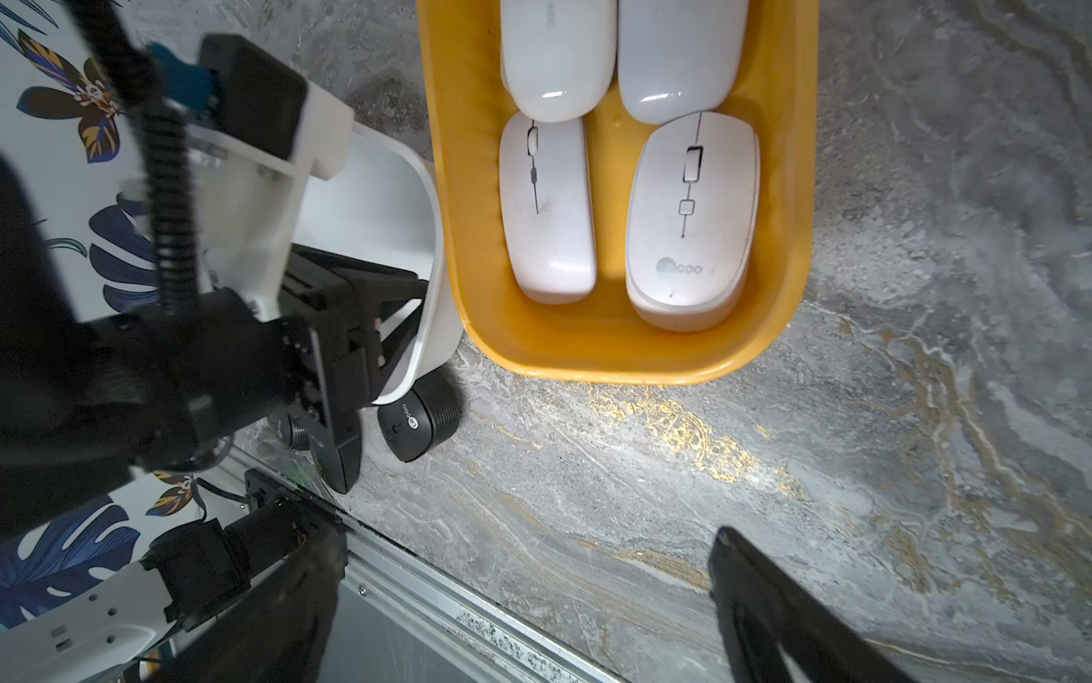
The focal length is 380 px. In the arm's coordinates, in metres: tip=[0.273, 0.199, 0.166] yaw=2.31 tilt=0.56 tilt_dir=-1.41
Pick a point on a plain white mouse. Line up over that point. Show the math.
Plain white mouse: at (695, 183)
Spot straight below the gripper: (655, 383)
Offset right in the picture ≈ 0.018 m
Offset up in the picture ≈ 0.103 m
Picture right, in the arm's axes = (cos(yaw), sin(yaw)) = (cos(2.31), sin(2.31)) = (-0.674, 0.739)
Picture up, in the arm's axes = (-sin(yaw), cos(yaw)) = (-0.739, -0.674)
Move = offset right × picture right + offset up × picture up = 0.018 × (-0.674, 0.739) + 0.103 × (-0.739, -0.674) = (-0.088, -0.056) m
Goal = tip + move = (0.273, 0.199) + (-0.088, -0.056) = (0.185, 0.143) m
Length of the move = √((-0.088)² + (-0.056)²) = 0.104 m
Already lined up (within 0.02 m)? 0.104 ≥ 0.02, so no
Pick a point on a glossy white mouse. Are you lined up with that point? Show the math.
Glossy white mouse: at (680, 41)
Spot straight below the gripper: (655, 383)
Offset right in the picture ≈ 0.008 m
Offset up in the picture ≈ 0.162 m
Picture right, in the arm's axes = (cos(yaw), sin(yaw)) = (cos(2.31), sin(2.31)) = (-0.674, 0.739)
Picture up, in the arm's axes = (-sin(yaw), cos(yaw)) = (-0.739, -0.674)
Move = offset right × picture right + offset up × picture up = 0.008 × (-0.674, 0.739) + 0.162 × (-0.739, -0.674) = (-0.125, -0.103) m
Goal = tip + move = (0.273, 0.199) + (-0.125, -0.103) = (0.148, 0.096) m
Length of the move = √((-0.125)² + (-0.103)²) = 0.162 m
Lined up (within 0.02 m)? 0.162 ≥ 0.02, so no
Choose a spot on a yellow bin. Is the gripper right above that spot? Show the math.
Yellow bin: at (529, 330)
Spot straight below the gripper: (655, 383)
Offset right in the picture ≈ -0.071 m
Offset up in the picture ≈ 0.029 m
Picture right, in the arm's axes = (cos(yaw), sin(yaw)) = (cos(2.31), sin(2.31)) = (-0.674, 0.739)
Picture up, in the arm's axes = (-sin(yaw), cos(yaw)) = (-0.739, -0.674)
Move = offset right × picture right + offset up × picture up = -0.071 × (-0.674, 0.739) + 0.029 × (-0.739, -0.674) = (0.026, -0.072) m
Goal = tip + move = (0.273, 0.199) + (0.026, -0.072) = (0.299, 0.127) m
Length of the move = √(0.026² + (-0.072)²) = 0.077 m
Lined up (within 0.02 m)? 0.077 ≥ 0.02, so no
